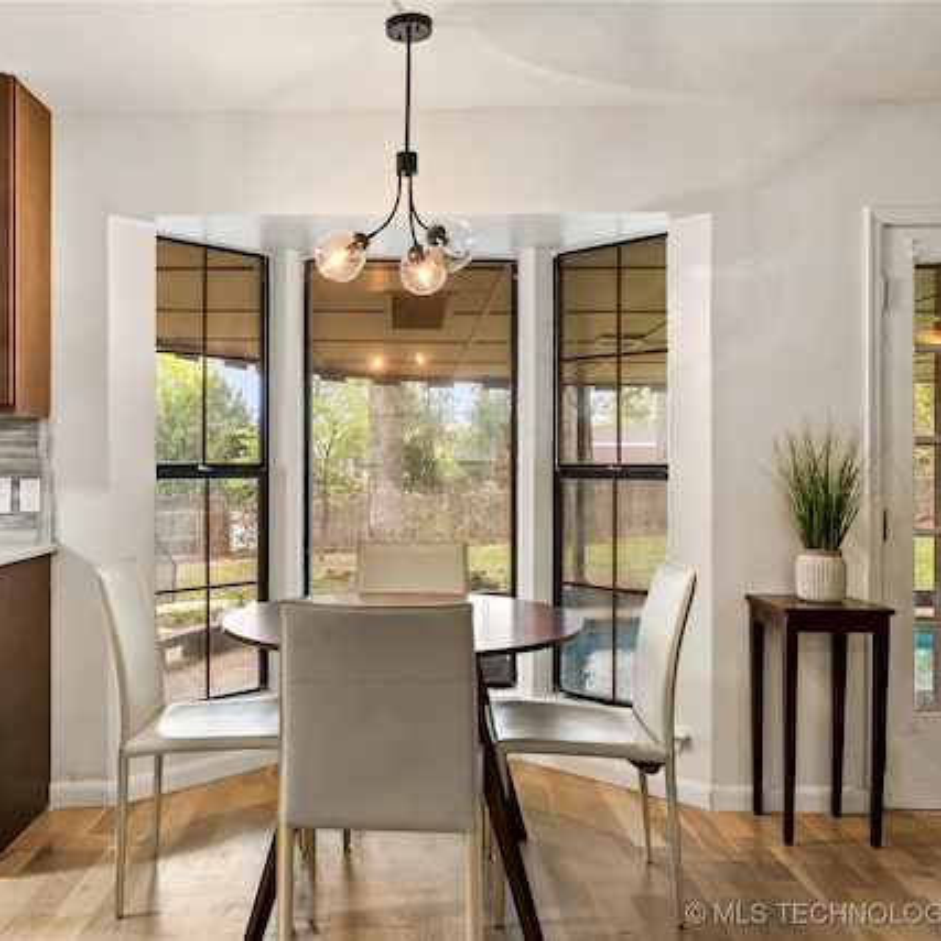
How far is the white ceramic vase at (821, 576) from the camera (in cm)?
310.7
